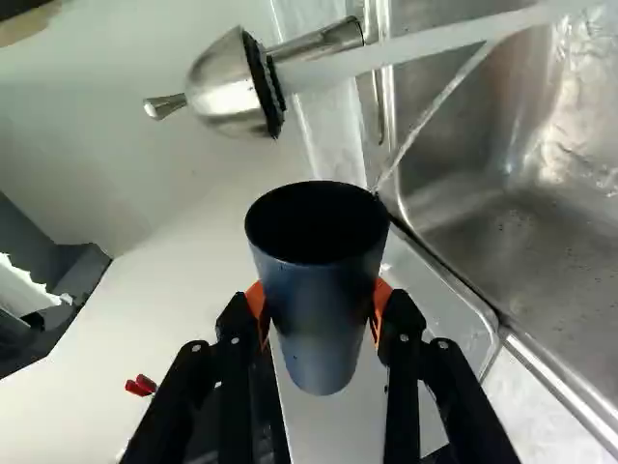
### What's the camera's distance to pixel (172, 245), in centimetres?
46.9 cm

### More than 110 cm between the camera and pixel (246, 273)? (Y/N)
N

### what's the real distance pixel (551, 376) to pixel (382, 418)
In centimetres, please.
25.5 cm

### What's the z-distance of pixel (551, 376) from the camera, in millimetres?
221 mm

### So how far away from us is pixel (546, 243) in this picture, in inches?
11.5 in

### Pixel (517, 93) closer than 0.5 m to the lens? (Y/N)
Y

